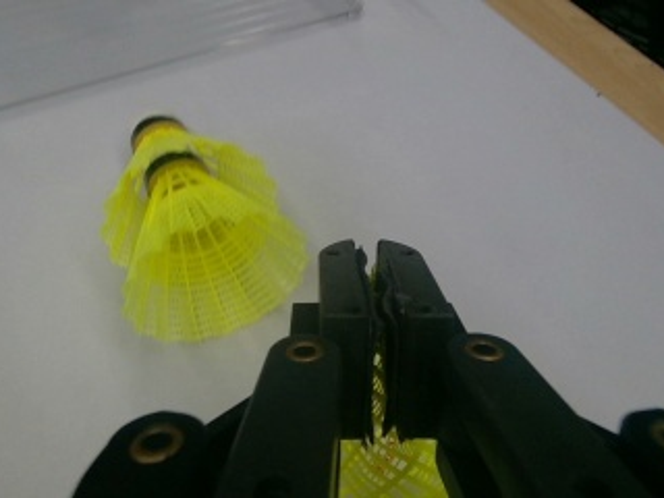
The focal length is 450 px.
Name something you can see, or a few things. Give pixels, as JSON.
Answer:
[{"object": "yellow shuttlecock", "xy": [386, 457]}]

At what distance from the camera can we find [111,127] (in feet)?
0.740

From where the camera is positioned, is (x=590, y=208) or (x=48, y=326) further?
(x=590, y=208)

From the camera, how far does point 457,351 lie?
7.1cm

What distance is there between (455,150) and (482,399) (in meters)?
0.201

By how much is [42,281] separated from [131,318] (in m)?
0.062

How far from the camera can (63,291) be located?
181 mm

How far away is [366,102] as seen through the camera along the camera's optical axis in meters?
0.253

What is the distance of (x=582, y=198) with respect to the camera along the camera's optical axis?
23.6cm

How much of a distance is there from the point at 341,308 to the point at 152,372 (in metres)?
0.118

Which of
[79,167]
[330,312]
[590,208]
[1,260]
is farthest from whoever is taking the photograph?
[590,208]

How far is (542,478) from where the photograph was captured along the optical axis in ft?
0.158

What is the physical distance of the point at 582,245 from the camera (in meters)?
0.221

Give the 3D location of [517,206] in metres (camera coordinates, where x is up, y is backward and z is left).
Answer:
(0.022, -0.229, -0.094)

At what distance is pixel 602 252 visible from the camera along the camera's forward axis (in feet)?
0.723

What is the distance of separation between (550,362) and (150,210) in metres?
0.170

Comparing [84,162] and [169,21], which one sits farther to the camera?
[169,21]

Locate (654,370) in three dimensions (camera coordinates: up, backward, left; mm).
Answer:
(-52, -193, -138)
